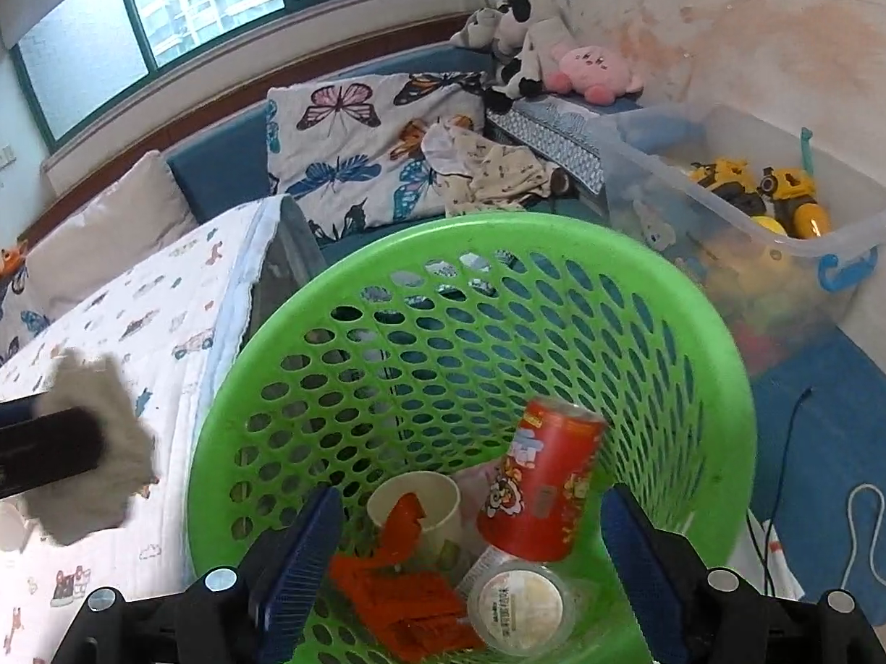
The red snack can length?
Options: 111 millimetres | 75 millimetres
111 millimetres

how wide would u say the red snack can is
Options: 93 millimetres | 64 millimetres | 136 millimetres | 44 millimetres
64 millimetres

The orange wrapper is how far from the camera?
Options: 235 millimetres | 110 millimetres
235 millimetres

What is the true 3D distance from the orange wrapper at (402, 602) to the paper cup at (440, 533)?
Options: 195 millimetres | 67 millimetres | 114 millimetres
67 millimetres

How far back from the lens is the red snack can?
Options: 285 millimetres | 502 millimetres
285 millimetres

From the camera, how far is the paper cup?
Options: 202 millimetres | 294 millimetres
294 millimetres

